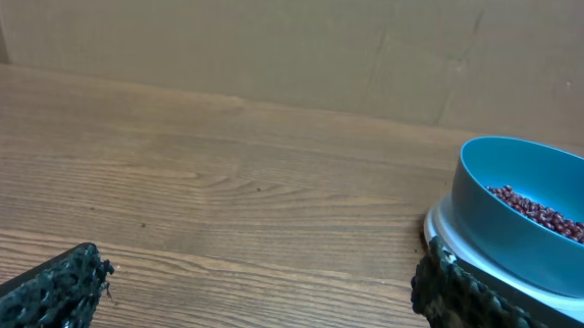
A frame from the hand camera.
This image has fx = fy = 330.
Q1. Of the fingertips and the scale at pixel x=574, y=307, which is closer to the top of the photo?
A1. the fingertips

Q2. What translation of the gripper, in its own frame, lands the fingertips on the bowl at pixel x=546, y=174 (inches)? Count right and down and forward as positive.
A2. (+11.6, +4.2, +8.9)

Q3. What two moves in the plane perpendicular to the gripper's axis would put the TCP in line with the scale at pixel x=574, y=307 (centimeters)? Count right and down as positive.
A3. (+24.7, +15.9)

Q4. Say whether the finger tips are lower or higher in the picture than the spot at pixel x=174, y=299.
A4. higher

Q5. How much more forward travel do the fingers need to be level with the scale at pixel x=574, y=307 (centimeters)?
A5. 10.9

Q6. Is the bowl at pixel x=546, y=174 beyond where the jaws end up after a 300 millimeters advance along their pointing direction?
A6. no

